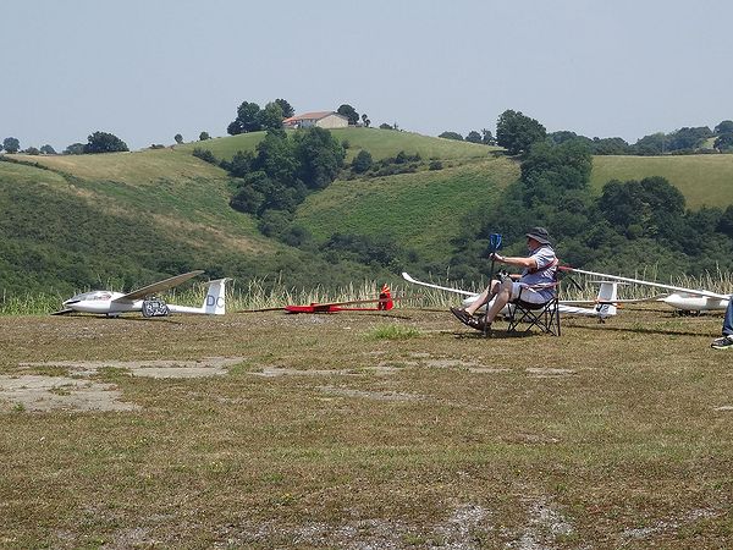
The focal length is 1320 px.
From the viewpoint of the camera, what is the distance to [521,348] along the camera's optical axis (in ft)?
43.1

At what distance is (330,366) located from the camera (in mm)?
12172

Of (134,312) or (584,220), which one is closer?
(134,312)

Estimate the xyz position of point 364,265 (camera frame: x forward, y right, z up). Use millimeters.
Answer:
(70138, -96, 487)

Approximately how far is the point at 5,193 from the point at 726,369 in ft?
236

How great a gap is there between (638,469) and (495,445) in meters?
1.24

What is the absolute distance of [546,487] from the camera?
6.56 m

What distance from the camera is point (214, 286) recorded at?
20357 millimetres

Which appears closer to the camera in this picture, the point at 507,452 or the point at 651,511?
the point at 651,511

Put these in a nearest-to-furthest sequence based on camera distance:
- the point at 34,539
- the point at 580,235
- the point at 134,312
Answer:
1. the point at 34,539
2. the point at 134,312
3. the point at 580,235

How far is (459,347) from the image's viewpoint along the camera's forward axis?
1342cm

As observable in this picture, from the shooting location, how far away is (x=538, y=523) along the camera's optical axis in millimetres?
5882

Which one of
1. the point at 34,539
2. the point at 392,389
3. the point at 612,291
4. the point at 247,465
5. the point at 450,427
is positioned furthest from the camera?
the point at 612,291

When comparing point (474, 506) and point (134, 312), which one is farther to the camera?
point (134, 312)

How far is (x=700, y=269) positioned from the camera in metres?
57.4

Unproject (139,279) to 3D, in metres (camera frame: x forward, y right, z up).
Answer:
(59.16, -10.12, -0.19)

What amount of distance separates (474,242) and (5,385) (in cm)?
6363

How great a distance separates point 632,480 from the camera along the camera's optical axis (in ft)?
21.7

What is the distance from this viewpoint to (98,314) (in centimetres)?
1981

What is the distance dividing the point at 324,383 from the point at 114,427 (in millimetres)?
2608

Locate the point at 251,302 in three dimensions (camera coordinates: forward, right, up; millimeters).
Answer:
(24088, -2103, -501)

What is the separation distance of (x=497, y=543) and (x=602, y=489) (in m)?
1.03

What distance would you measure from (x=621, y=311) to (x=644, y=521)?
514 inches
